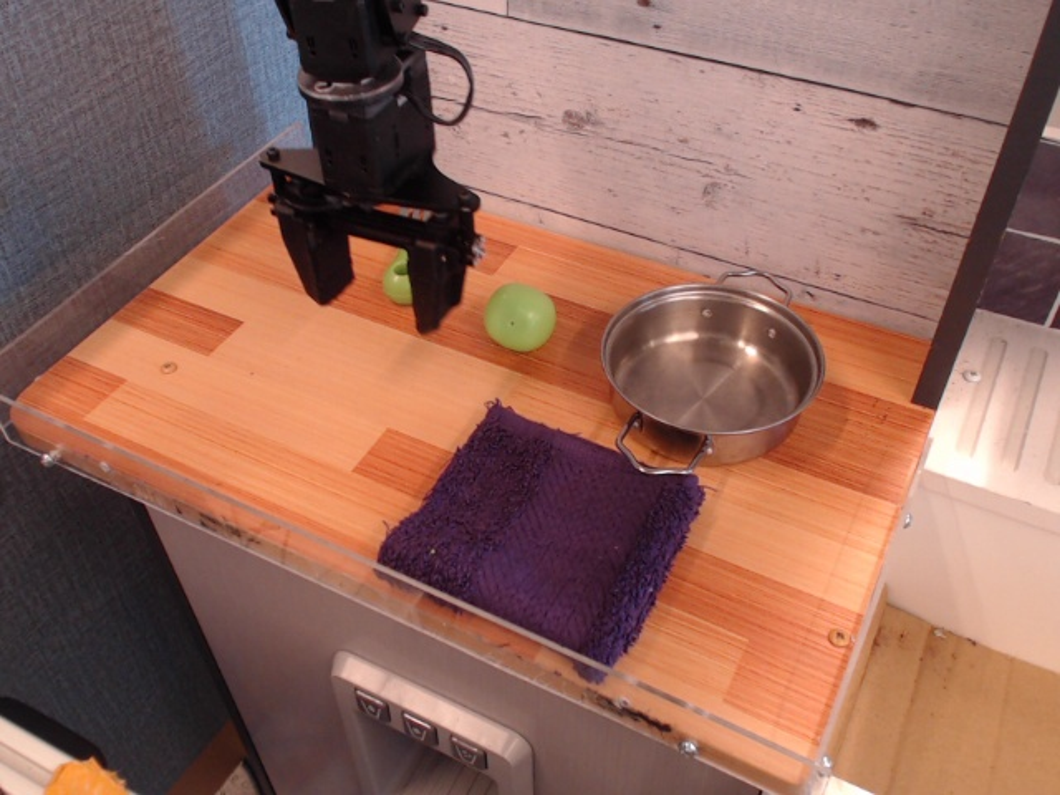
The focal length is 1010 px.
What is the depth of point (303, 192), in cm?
42.8
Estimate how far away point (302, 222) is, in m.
0.43
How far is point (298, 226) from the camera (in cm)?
42.7
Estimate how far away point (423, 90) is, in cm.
40.6
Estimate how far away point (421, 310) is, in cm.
42.8
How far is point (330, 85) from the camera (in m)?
0.37
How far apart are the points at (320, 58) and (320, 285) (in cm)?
11.3
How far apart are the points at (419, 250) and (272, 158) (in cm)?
8.0
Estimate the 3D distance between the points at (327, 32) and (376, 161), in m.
0.05
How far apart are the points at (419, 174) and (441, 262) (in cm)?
3.8
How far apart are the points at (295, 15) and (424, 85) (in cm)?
6.4
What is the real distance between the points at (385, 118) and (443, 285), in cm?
7.0
